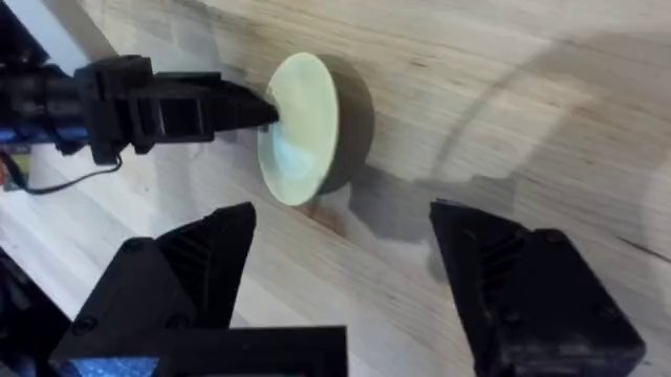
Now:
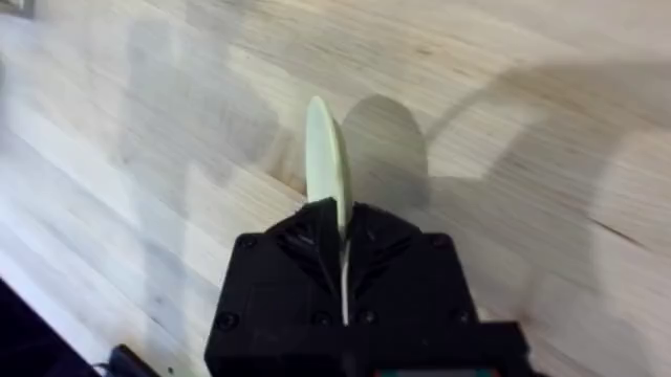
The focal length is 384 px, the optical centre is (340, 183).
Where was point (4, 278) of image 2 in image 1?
[56, 301]
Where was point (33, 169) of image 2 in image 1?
[69, 200]
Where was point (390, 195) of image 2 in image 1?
[396, 216]
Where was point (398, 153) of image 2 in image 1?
[401, 172]
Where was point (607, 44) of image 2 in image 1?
[621, 40]
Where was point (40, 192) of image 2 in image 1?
[77, 221]
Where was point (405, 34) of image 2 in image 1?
[397, 46]
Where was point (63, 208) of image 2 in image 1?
[98, 236]
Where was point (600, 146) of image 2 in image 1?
[621, 155]
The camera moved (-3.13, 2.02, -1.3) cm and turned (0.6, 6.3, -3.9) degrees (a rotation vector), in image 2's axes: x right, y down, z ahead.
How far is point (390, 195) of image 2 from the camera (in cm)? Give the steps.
Same point in image 1: (396, 216)
Lens distortion: small
Without the rotation = (396, 216) rotated by (-0.6, -6.3, 3.9) degrees = (351, 222)
Shift in x = 351 - 390 = -39 px
Pixels from centre = 351 - 340 = 11 px
Depth = (focal length × move right - pixels from centre × move ahead) / shift = (384 × (-3.13) - 11 × (-1.3)) / (-39) = (-1201.92 - (-14.3)) / (-39) = -1187.62 / (-39) = 30.5 cm
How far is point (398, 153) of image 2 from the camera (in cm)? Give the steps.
Same point in image 1: (401, 172)
Lens distortion: small
Without the rotation = (401, 172) rotated by (-0.6, -6.3, 3.9) degrees = (359, 179)
Shift in x = 359 - 398 = -39 px
Pixels from centre = 359 - 340 = 19 px
Depth = (focal length × move right - pixels from centre × move ahead) / shift = (384 × (-3.13) - 19 × (-1.3)) / (-39) = (-1201.92 - (-24.7)) / (-39) = -1177.22 / (-39) = 30.2 cm
